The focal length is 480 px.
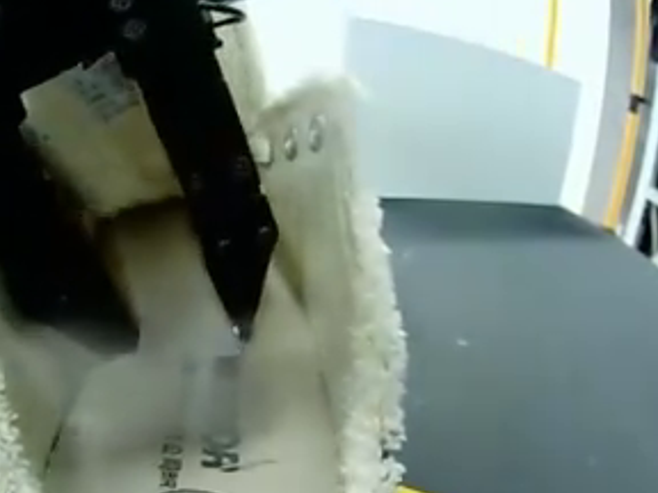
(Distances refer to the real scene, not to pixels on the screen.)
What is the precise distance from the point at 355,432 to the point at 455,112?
357 mm

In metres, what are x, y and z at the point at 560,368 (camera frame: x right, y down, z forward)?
(0.110, 0.050, 0.200)

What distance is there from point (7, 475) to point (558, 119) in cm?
51.2

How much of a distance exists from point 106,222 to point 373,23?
26.9 centimetres

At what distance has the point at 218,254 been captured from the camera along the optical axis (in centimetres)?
12.5

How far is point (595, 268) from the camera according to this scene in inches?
13.20

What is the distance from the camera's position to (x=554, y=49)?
144.6cm

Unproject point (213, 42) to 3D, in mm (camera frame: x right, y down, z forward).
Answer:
(-23, -47, 100)

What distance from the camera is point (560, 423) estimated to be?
0.165m

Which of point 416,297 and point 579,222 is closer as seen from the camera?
point 416,297

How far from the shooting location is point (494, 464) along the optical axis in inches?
5.56

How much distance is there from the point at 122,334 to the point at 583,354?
0.209m

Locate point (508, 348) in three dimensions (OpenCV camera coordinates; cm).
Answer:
(8.4, 4.3, 20.9)

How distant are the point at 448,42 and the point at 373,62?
73 mm

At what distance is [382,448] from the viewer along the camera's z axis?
78mm

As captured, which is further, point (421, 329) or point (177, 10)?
point (421, 329)

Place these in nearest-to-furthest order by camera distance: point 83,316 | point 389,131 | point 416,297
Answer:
1. point 83,316
2. point 416,297
3. point 389,131

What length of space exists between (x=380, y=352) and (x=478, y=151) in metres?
0.369

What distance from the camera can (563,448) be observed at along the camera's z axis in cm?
15.2

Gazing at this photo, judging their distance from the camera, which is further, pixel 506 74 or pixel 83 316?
pixel 506 74

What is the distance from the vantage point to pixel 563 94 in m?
0.434

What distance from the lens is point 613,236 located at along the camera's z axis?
1.436 ft

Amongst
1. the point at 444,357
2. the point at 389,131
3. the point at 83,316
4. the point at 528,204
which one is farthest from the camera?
the point at 528,204
